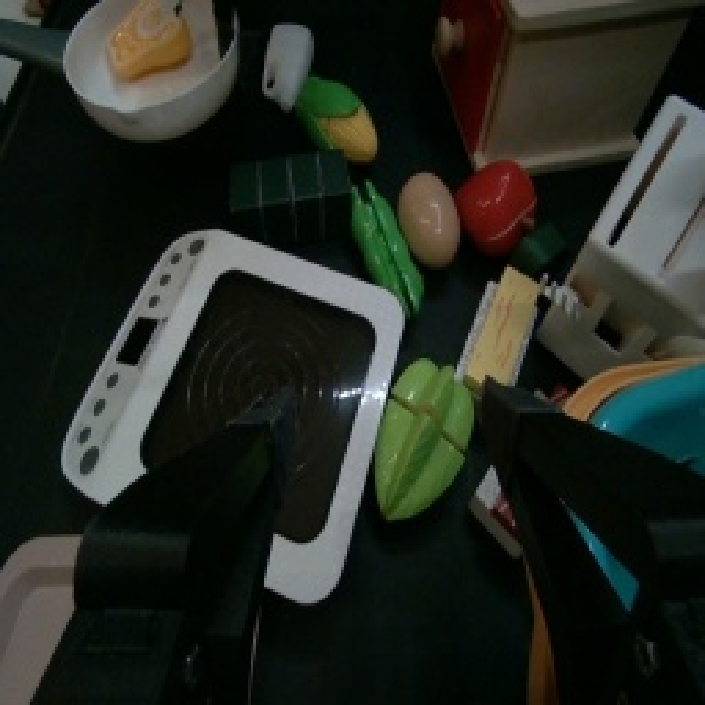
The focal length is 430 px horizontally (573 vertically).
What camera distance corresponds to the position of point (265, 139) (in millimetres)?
418

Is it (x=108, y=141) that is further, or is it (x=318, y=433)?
(x=108, y=141)

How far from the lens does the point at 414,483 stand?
0.25 m

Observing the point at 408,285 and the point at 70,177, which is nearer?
the point at 408,285

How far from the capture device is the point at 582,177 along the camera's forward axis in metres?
0.40

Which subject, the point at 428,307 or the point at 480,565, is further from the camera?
the point at 428,307

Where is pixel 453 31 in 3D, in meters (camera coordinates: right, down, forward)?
(0.089, -0.217, 0.391)

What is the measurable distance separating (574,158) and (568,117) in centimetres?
3.5

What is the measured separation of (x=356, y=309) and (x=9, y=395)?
0.25 metres

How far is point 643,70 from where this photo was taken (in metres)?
0.35

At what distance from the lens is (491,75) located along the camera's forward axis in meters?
0.34

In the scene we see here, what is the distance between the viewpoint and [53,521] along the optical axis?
26.5 cm

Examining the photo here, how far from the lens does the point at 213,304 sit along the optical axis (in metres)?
0.30

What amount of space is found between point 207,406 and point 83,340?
0.411 ft

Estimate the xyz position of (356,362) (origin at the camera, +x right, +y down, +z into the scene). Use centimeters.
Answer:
(0.1, 0.6, 27.9)

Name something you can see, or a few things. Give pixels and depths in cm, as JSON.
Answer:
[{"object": "gadget", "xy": [235, 373], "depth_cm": 27.8}]

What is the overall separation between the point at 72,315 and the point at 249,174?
0.515 ft

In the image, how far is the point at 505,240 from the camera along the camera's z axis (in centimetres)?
32.8
